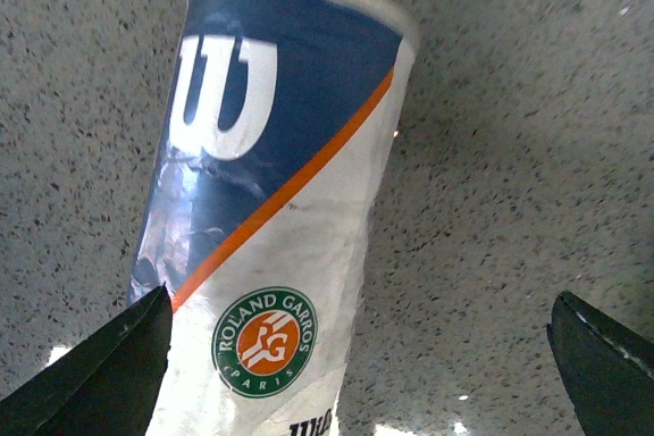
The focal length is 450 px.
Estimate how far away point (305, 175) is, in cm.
11.5
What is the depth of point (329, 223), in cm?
12.1
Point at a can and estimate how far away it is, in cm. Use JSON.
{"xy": [295, 61], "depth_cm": 11.1}
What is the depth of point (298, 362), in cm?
12.6
